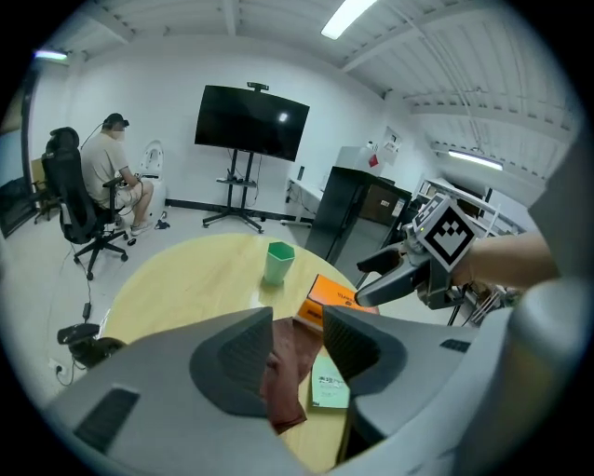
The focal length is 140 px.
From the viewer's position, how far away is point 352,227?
83.9cm

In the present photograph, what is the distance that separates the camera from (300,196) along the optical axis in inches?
120.46

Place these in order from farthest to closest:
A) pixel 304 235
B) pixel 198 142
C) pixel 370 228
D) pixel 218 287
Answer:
pixel 304 235, pixel 198 142, pixel 370 228, pixel 218 287

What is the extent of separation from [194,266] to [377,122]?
4.220 m

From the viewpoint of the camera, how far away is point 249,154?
2.270 m

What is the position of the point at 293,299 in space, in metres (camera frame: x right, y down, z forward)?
(-0.009, 0.171, 0.371)

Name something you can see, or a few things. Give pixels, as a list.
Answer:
- cloth [289,376]

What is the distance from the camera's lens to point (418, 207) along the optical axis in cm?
307.7

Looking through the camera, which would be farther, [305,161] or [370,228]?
[305,161]

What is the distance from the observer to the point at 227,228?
2.338 m

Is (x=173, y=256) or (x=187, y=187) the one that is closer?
(x=173, y=256)

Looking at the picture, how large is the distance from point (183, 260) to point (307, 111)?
245.3 cm

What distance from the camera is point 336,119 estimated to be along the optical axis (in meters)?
2.378

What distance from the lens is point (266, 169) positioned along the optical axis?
259.1 cm

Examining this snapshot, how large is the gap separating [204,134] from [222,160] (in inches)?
27.88

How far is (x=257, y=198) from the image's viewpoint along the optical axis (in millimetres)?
2864

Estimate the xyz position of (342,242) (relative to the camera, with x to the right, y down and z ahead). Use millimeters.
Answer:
(298, 31, 902)

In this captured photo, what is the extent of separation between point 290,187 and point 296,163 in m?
0.522
